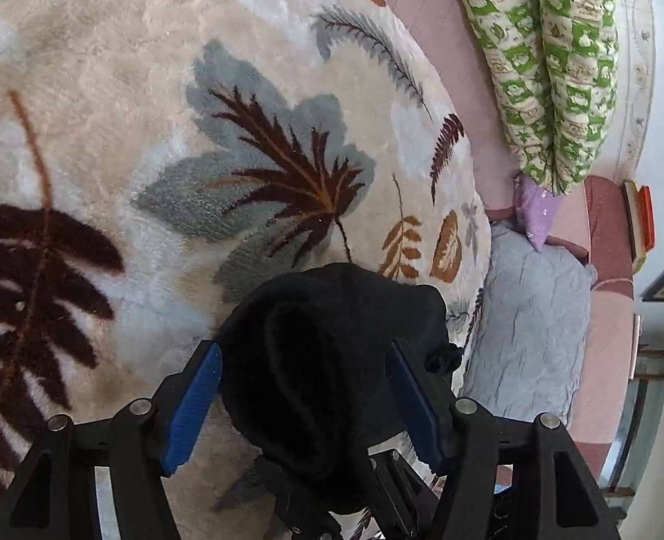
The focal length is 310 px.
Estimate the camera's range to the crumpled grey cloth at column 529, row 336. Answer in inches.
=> 24.8 inches.
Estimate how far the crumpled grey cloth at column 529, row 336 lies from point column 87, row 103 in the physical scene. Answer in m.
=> 0.825 metres.
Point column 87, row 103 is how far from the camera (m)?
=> 0.066 metres.
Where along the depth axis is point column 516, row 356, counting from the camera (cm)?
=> 61.6 centimetres.
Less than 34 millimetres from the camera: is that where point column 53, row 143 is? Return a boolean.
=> False
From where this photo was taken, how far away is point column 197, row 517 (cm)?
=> 10.8 centimetres.
